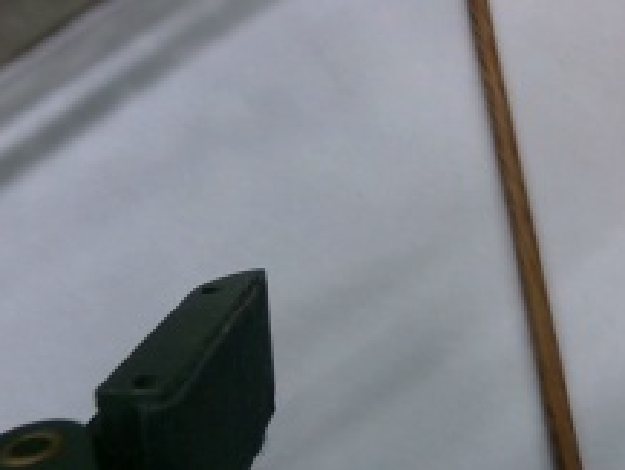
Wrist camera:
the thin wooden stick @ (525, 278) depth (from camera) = 148 mm
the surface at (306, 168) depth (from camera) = 162 mm
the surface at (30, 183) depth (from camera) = 171 mm
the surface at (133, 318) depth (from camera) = 160 mm
